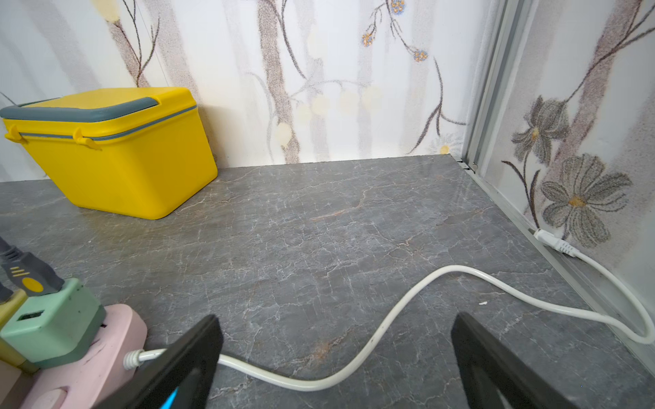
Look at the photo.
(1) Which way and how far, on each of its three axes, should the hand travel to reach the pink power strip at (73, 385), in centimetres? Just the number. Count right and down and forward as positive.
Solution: -18.4, 9.6, 2.7
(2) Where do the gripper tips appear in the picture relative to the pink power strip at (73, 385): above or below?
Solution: above
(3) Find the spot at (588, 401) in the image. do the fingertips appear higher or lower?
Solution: higher
